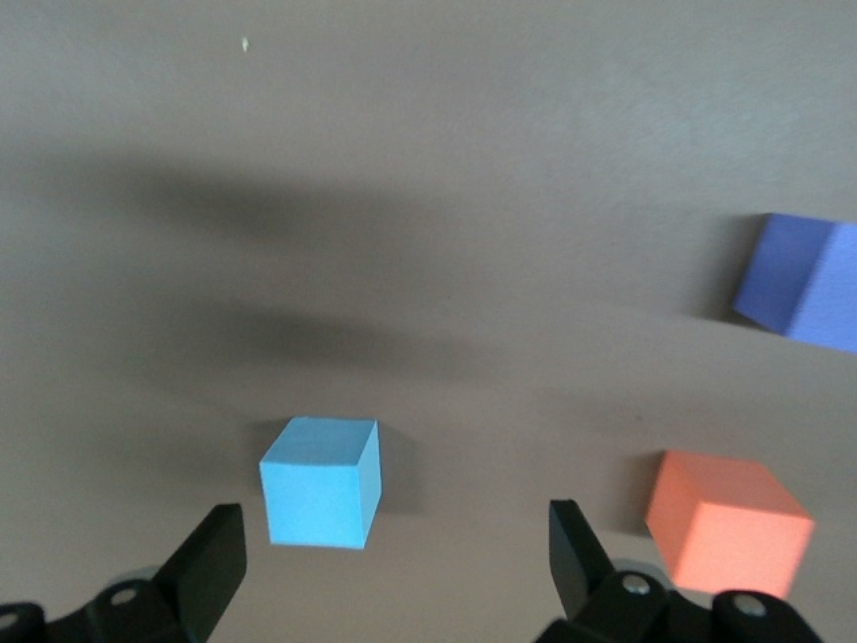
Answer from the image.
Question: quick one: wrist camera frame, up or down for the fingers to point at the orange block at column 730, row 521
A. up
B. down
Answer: B

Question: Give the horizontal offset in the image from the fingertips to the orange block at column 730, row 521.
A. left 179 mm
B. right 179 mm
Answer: B

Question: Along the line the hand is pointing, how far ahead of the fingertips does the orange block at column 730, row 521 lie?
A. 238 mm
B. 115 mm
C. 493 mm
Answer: B

